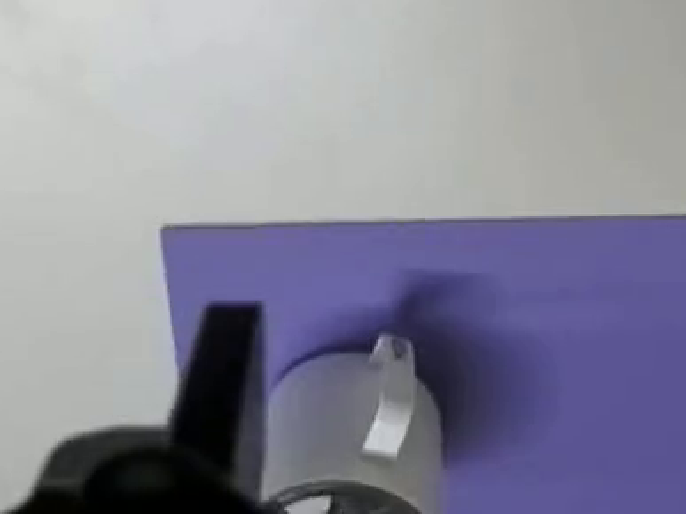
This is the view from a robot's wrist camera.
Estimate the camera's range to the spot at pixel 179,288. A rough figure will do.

593 millimetres

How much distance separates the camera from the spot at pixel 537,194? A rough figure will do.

560 millimetres

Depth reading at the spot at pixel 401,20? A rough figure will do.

525 millimetres

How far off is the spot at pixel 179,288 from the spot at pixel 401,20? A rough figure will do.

162 millimetres

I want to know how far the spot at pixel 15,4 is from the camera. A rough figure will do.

531 millimetres

